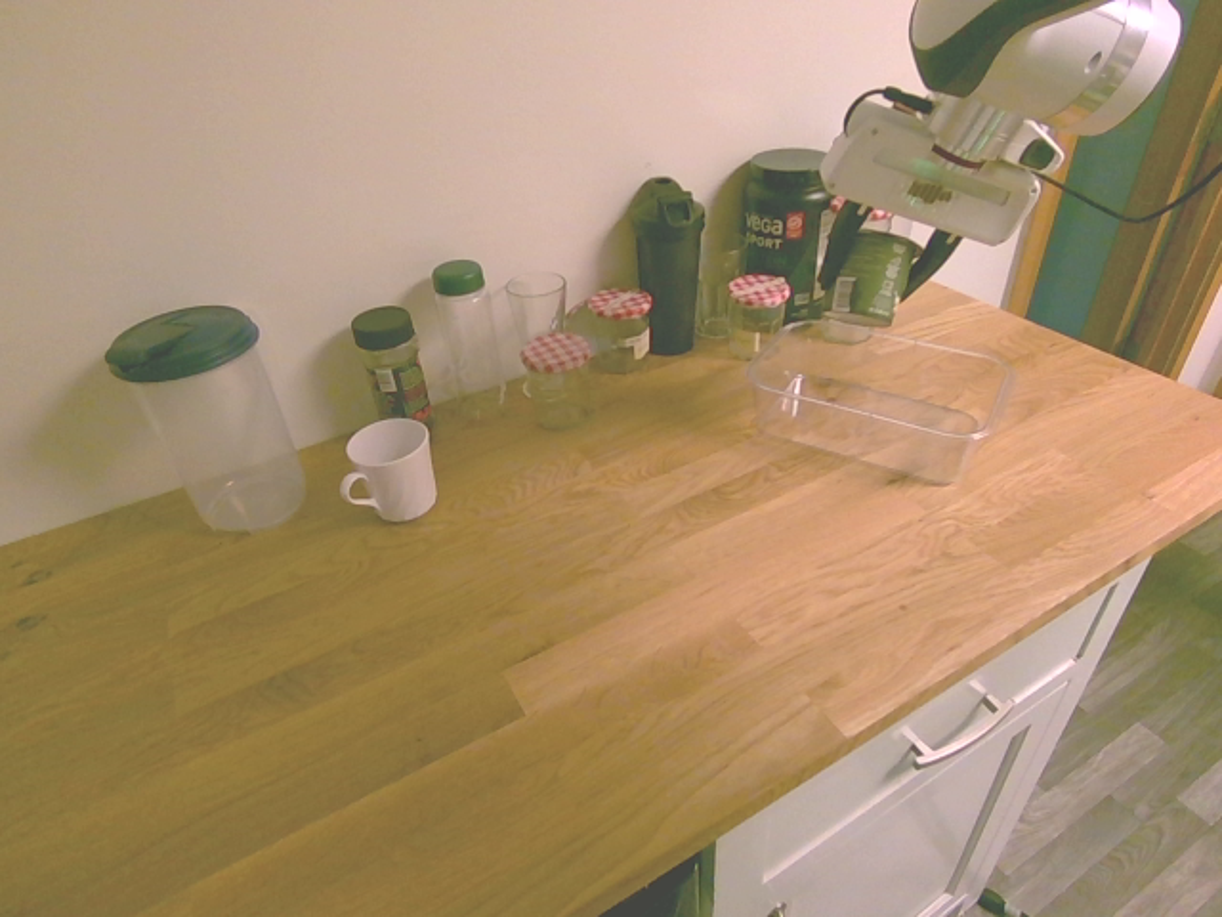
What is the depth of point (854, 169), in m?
0.672
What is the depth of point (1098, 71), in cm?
50.4
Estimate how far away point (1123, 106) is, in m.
0.522
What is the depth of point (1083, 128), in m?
0.551
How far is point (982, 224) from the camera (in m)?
0.709
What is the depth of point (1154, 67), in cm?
50.4
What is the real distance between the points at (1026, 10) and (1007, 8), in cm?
1.2
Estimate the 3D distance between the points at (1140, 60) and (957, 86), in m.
0.114
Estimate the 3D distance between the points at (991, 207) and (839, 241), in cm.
13.7
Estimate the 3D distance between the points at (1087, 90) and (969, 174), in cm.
16.5
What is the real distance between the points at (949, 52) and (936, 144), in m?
0.167
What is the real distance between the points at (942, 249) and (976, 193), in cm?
6.2
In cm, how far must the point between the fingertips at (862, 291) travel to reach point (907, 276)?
4.6
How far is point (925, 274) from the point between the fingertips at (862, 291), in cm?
6.2
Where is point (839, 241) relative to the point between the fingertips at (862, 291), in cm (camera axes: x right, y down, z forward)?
-3.6, -4.1, -3.9
